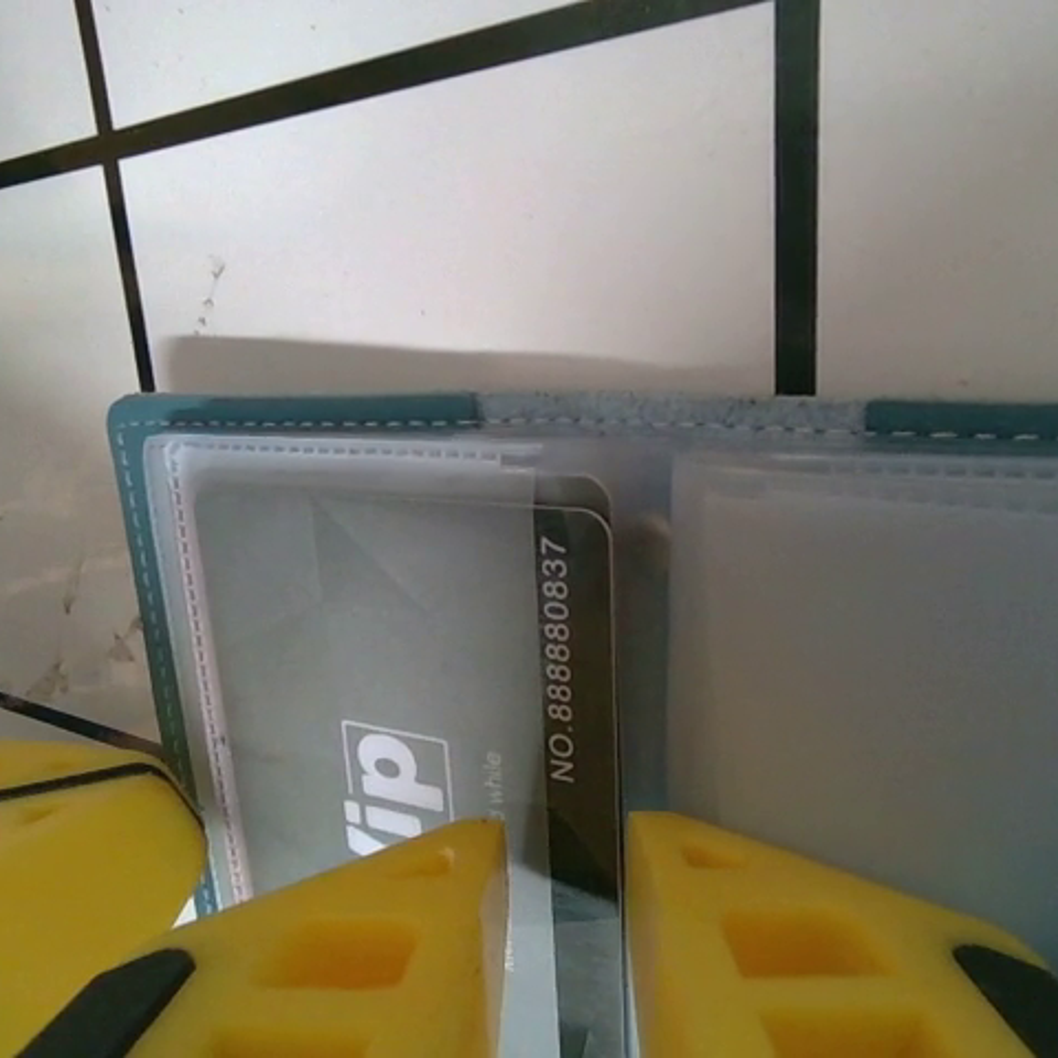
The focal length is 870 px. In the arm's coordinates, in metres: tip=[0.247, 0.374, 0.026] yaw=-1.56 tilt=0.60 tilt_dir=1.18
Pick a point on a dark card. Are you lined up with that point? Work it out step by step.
Dark card: pixel (585, 660)
Spot straight below the gripper: (572, 854)
Gap right in the picture ≈ 0.001 m
Gap up in the picture ≈ 0.023 m
Picture right, in the arm's axes = (cos(yaw), sin(yaw)) = (cos(-1.56), sin(-1.56)) = (0.011, -1.000)
Picture up, in the arm's axes = (-sin(yaw), cos(yaw)) = (1.000, 0.011)
Move = gap right · picture right + gap up · picture up = 0.001 · (0.011, -1.000) + 0.023 · (1.000, 0.011) = (0.023, -0.001) m
Goal = tip + move = (0.247, 0.374) + (0.023, -0.001) = (0.270, 0.373) m
Distance to move = √(0.023² + (-0.001)²) = 0.023 m
Lined up (within 0.02 m)? 0.023 ≥ 0.02, so no
